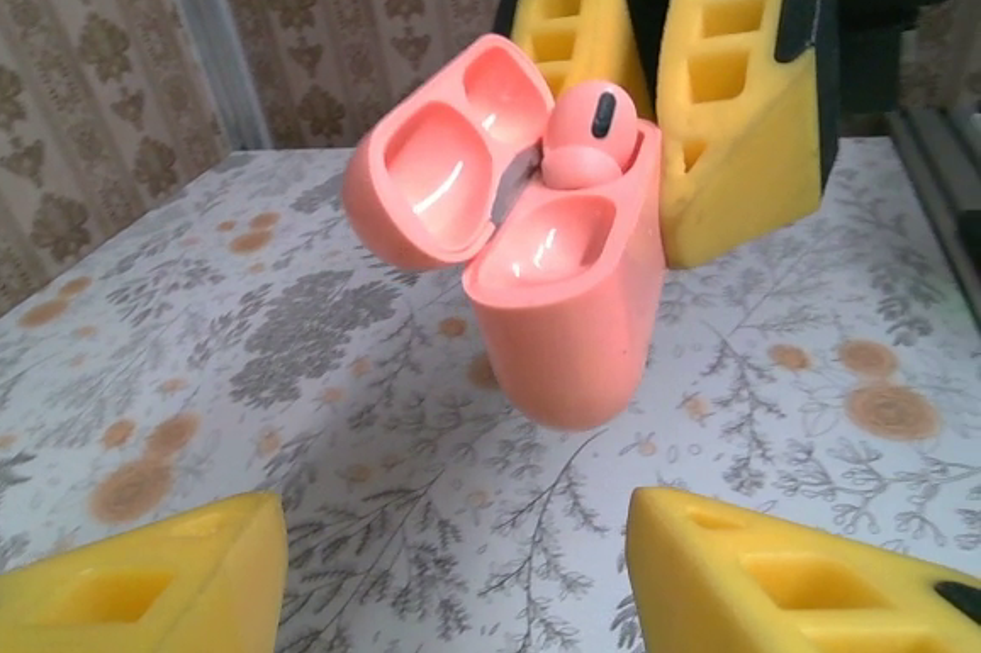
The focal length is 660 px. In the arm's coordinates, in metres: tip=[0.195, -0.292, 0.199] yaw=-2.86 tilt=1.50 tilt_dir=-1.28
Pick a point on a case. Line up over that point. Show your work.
Case: at (566, 294)
Where the gripper would land: below the image
Gap right in the image ≈ 0.020 m
Gap up in the image ≈ 0.005 m
Image right, in the arm's axes = (cos(yaw), sin(yaw)) = (cos(-2.86), sin(-2.86)) = (-0.961, -0.278)
Image up, in the arm's axes = (-sin(yaw), cos(yaw)) = (0.278, -0.961)
Move = gap right * image right + gap up * image up = 0.020 * (-0.961, -0.278) + 0.005 * (0.278, -0.961) = (-0.018, -0.010) m
Target = tip + move = (0.195, -0.292) + (-0.018, -0.010) = (0.177, -0.302) m
Length of the move = sqrt((-0.018)^2 + (-0.010)^2) = 0.021 m
Lined up before the move (within 0.02 m)? 0.021 >= 0.02, so no
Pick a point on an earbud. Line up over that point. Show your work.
Earbud: at (588, 133)
Where the gripper would land: below the image
Gap right in the image ≈ 0.030 m
Gap up in the image ≈ 0.038 m
Image right, in the arm's axes = (cos(yaw), sin(yaw)) = (cos(-2.86), sin(-2.86)) = (-0.961, -0.278)
Image up, in the arm's axes = (-sin(yaw), cos(yaw)) = (0.278, -0.961)
Move = gap right * image right + gap up * image up = 0.030 * (-0.961, -0.278) + 0.038 * (0.278, -0.961) = (-0.018, -0.045) m
Target = tip + move = (0.195, -0.292) + (-0.018, -0.045) = (0.177, -0.337) m
Length of the move = sqrt((-0.018)^2 + (-0.045)^2) = 0.048 m
Lined up before the move (within 0.02 m)? 0.048 >= 0.02, so no
